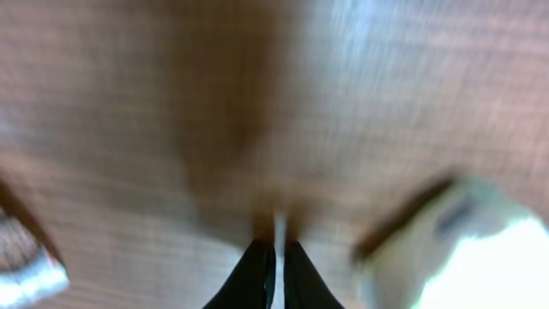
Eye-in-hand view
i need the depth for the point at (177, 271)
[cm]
The point at (177, 271) appears at a camera distance of 9.8 centimetres.
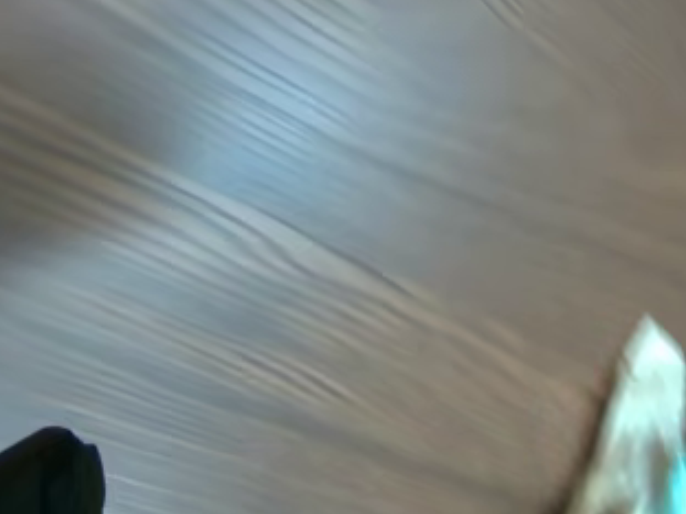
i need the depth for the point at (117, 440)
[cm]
The point at (117, 440) appears at a camera distance of 29.1 centimetres.
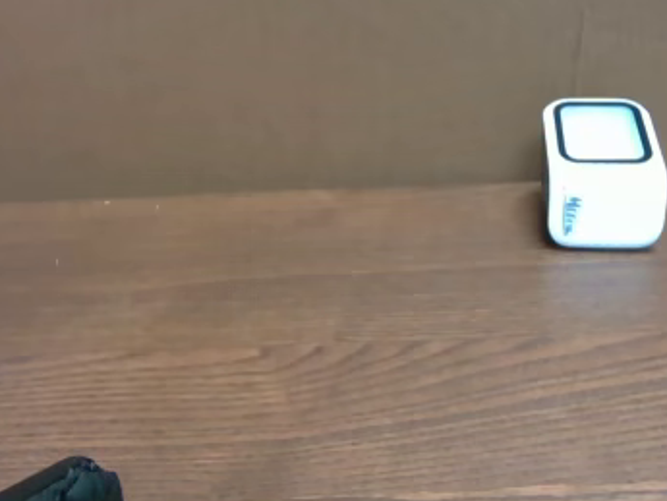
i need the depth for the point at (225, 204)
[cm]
The point at (225, 204) appears at a camera distance of 62.1 centimetres.
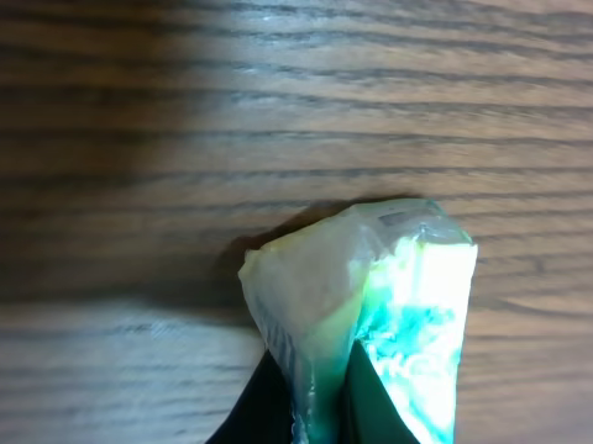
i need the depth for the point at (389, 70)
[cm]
The point at (389, 70) appears at a camera distance of 8.2 centimetres.
